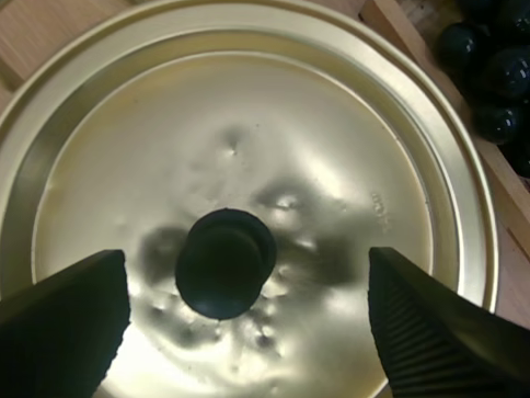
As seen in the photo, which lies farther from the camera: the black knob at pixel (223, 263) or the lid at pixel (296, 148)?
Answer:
lid
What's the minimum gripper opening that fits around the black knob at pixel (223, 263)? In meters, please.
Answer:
0.024
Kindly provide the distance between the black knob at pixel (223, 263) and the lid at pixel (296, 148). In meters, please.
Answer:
0.046
